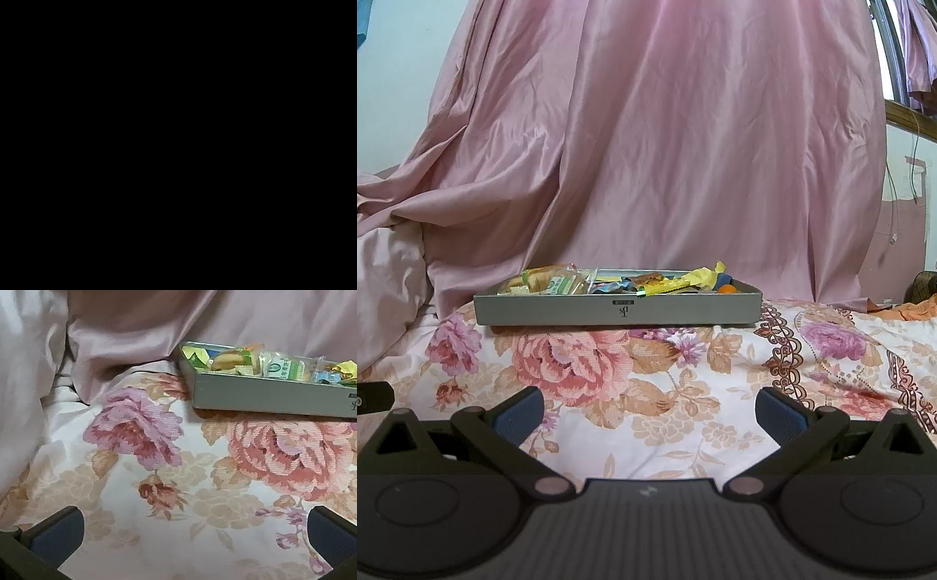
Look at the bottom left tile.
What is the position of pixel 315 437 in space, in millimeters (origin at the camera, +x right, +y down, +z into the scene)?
(147, 3, 354)

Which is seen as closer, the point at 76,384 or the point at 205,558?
the point at 205,558

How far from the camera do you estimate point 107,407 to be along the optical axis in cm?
36.4

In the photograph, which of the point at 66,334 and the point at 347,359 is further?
the point at 347,359

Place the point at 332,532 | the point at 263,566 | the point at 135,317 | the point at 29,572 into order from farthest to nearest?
the point at 135,317
the point at 263,566
the point at 332,532
the point at 29,572

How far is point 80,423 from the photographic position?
37.7cm

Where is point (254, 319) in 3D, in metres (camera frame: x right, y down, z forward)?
(0.135, -0.208, 0.590)

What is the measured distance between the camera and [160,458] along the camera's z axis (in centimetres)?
34.1

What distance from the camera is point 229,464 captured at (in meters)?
0.349

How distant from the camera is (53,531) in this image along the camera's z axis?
104 millimetres

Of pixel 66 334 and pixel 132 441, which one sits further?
pixel 66 334

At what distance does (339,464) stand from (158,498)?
0.666ft

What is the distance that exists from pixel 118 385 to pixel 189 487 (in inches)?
6.01

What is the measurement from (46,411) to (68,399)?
0.044 meters

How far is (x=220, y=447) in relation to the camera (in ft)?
1.161

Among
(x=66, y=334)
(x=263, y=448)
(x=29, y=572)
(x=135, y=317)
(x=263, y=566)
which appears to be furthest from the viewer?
(x=135, y=317)

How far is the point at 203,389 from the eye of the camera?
1.064 ft

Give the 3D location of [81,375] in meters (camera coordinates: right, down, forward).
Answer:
(-0.125, -0.075, 0.430)

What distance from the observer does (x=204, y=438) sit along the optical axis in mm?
356

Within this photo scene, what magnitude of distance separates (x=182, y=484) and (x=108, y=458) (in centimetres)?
7.6

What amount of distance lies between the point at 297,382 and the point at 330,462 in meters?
0.100

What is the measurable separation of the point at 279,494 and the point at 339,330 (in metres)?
0.413

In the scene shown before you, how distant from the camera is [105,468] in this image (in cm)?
32.1
